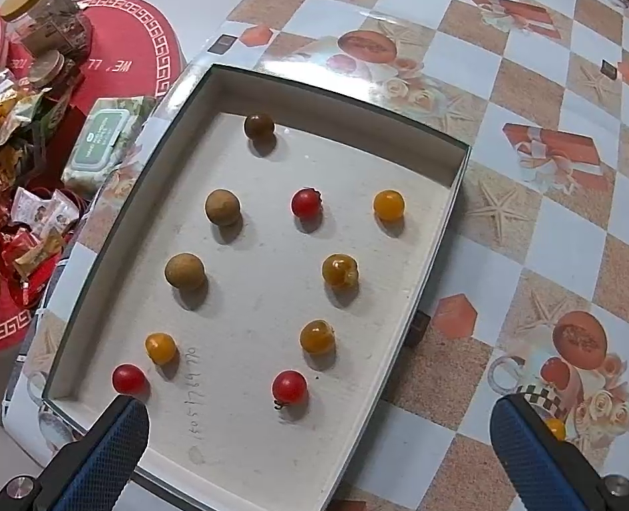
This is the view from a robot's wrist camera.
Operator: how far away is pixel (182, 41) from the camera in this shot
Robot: around 42 inches
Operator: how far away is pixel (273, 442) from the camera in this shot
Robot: around 10 inches
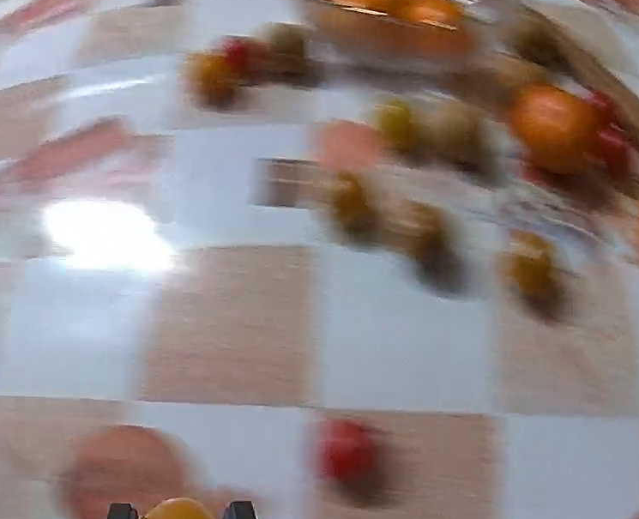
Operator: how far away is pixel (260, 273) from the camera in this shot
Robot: around 8 inches
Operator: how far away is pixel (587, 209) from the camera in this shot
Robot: around 8 inches
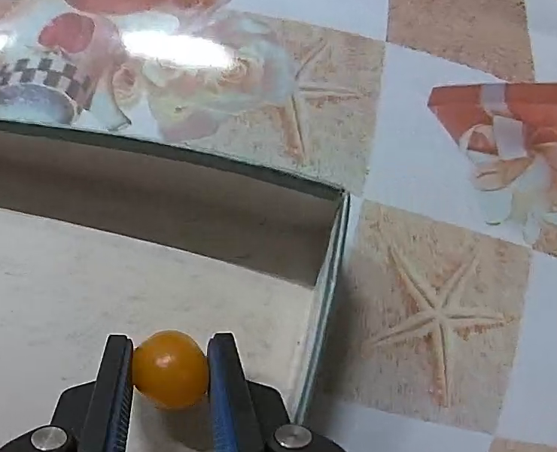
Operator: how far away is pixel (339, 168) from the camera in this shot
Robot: around 6 inches
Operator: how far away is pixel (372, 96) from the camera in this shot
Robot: around 6 inches
